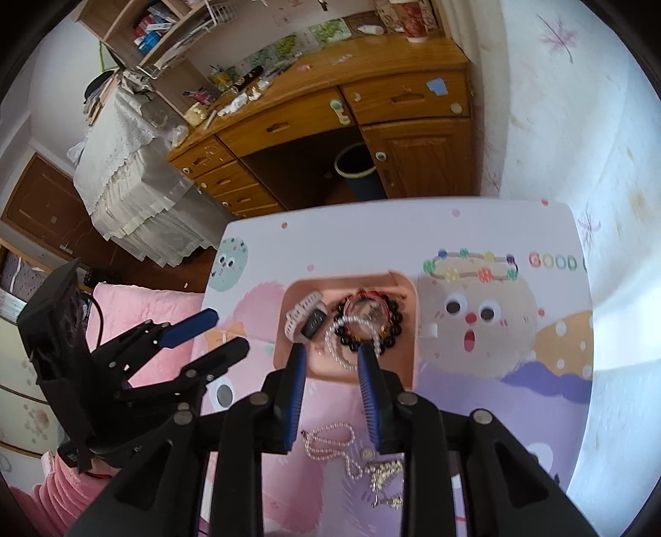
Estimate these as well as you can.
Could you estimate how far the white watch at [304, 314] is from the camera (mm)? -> Approximately 303 mm.
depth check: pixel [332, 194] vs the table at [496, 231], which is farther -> Pixel [332, 194] lies farther out.
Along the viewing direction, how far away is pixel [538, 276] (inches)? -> About 9.7 in.
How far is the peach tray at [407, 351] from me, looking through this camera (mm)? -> Somewhere near 287 mm.
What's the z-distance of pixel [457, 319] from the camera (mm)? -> It's roughly 278 mm from the lens.
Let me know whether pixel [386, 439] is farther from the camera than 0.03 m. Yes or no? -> yes
